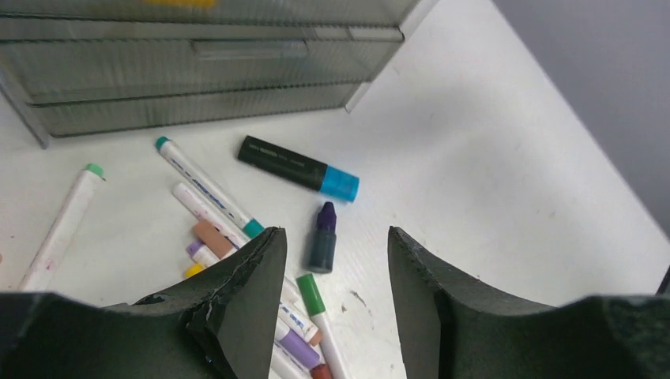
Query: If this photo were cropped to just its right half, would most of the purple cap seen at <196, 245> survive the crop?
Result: no
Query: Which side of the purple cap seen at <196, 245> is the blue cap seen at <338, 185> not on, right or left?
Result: left
